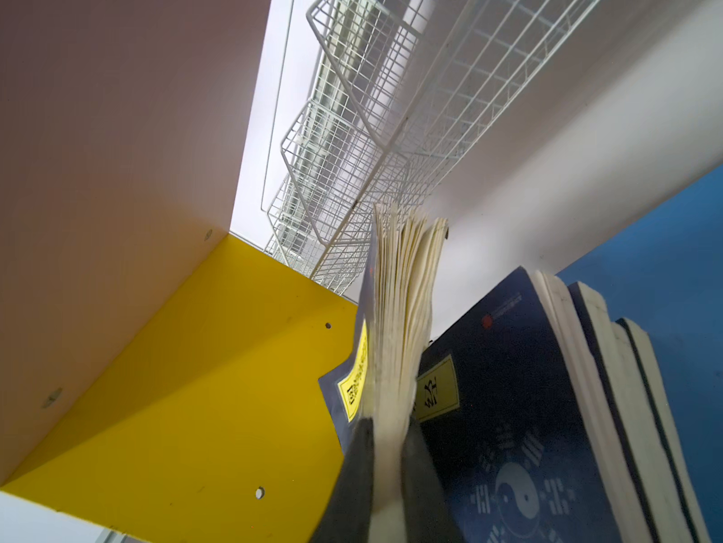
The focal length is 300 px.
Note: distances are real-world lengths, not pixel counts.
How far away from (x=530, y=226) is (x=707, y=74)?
0.196m

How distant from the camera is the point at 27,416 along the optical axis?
0.161 m

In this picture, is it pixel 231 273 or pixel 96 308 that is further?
pixel 231 273

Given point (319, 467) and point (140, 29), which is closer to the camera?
point (140, 29)

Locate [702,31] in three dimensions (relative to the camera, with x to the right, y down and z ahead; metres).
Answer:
(0.251, -0.165, 0.200)

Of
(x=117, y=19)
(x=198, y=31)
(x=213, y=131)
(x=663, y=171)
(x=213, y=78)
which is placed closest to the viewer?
(x=117, y=19)

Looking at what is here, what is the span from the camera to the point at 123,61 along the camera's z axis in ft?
0.350

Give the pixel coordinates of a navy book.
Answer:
(400, 301)

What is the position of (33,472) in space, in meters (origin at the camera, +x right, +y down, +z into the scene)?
(-0.172, 0.099, 0.177)

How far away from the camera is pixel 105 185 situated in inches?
5.06

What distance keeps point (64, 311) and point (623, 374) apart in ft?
0.805

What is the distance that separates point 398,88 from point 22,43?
28.3 centimetres

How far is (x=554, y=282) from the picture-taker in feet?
0.422

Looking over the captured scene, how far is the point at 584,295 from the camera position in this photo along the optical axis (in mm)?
138

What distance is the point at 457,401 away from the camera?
0.152 metres

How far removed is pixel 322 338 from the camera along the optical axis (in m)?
0.287

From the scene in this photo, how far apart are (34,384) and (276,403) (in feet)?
0.436

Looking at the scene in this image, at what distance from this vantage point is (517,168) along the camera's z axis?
33.0 cm
